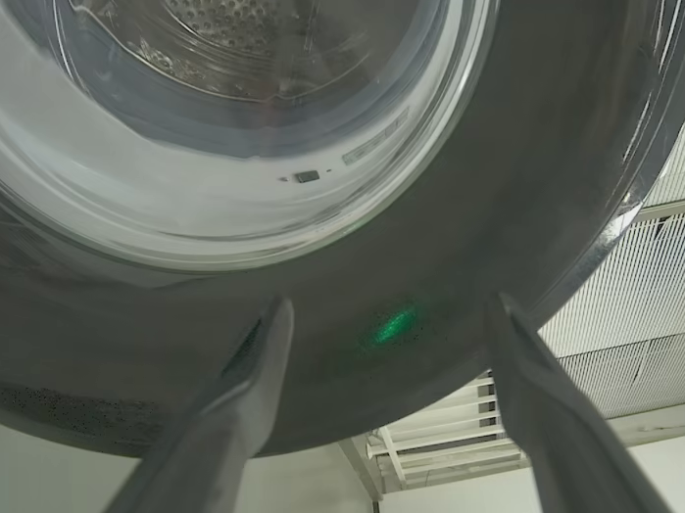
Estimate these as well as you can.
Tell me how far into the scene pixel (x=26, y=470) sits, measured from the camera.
Looks like 0.63m.
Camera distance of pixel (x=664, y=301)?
Approximately 2.13m.
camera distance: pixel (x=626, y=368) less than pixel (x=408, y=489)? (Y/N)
Y
